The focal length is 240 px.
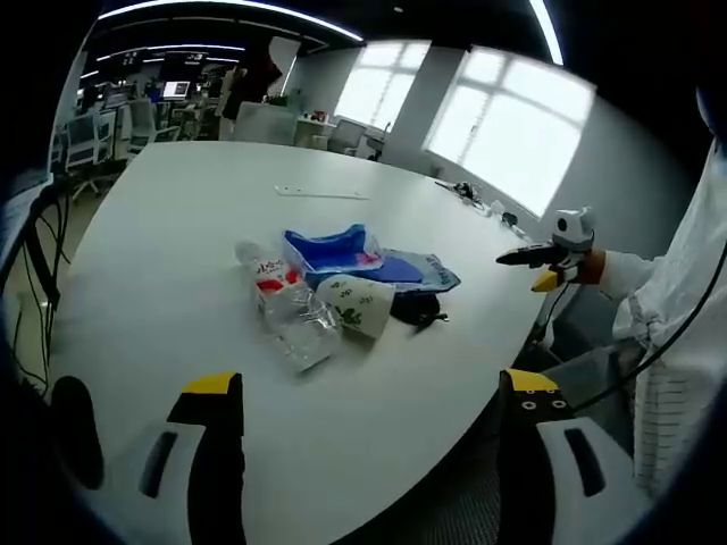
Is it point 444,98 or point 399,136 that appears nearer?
point 444,98

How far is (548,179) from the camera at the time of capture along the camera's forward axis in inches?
70.92

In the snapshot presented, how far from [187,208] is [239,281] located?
228mm

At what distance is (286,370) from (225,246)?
213 mm

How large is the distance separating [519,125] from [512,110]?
8.24 inches

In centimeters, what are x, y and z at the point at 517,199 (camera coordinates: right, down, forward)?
(154.4, -75.4, 210.5)

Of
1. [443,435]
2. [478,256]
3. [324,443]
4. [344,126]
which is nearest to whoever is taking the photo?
[324,443]

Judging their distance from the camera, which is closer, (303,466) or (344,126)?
(303,466)

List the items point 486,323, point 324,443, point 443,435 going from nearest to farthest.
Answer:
point 324,443
point 443,435
point 486,323

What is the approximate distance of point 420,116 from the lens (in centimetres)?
268.2

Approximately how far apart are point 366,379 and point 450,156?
297.5 cm

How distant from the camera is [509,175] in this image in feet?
6.941

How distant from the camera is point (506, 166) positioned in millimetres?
2120

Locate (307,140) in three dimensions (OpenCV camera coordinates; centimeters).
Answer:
(-92.8, -190.3, 303.7)

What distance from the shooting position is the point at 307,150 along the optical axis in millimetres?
1021

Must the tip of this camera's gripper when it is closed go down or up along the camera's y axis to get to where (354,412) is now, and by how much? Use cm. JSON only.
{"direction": "down", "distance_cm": 8.4}

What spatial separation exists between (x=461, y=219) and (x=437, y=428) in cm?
92.0

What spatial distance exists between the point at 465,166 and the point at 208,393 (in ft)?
9.731

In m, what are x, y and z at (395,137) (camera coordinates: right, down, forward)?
(0.356, -1.899, 3.042)

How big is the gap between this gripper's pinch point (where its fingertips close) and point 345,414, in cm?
11.0

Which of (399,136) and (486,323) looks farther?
(399,136)

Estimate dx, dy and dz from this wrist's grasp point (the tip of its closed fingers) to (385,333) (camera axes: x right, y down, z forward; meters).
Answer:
(0.021, 0.029, 0.175)

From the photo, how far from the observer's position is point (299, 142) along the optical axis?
125.88 inches

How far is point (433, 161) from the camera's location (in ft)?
8.903

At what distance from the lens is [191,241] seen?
0.285m

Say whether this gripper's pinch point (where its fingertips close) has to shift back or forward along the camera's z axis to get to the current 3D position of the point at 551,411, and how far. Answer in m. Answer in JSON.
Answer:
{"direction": "back", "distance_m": 0.063}

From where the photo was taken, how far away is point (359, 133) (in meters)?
2.852
